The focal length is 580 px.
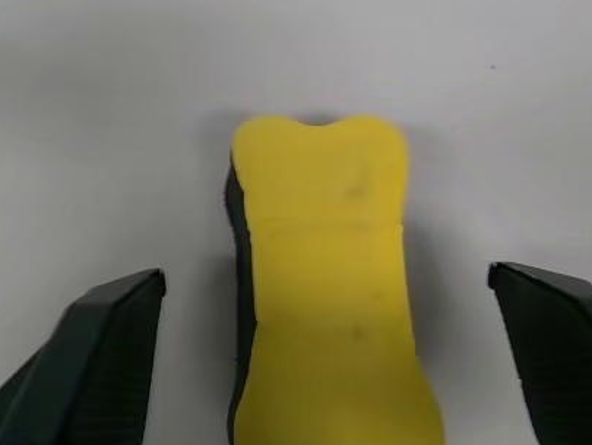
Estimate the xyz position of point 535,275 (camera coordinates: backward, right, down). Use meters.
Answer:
(-0.093, 0.038, 0.009)

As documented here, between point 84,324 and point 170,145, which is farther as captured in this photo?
point 170,145

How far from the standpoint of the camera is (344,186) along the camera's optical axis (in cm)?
10.9

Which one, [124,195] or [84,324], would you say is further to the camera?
[124,195]

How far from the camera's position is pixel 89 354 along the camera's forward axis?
0.221 feet

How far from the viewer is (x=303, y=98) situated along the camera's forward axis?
5.18 inches

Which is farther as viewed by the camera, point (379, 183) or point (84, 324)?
point (379, 183)

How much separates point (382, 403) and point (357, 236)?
0.097ft

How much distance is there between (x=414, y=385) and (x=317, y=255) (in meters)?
0.028

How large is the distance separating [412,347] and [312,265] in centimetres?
2.3

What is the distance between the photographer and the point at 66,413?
60 mm

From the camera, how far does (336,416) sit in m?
0.095

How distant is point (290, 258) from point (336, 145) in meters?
0.024

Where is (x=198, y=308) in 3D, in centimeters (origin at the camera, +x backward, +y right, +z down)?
(-11.7, -2.0, 1.8)

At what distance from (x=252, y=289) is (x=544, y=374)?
4.9 cm

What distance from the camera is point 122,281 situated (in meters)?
0.088

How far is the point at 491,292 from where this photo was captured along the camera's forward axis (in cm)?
12.4

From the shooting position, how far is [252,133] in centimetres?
10.9

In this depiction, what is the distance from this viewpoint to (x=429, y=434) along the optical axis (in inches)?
3.80

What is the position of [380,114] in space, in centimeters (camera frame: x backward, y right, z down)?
(-13.3, 1.9, -2.4)

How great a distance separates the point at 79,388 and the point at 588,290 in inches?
2.72
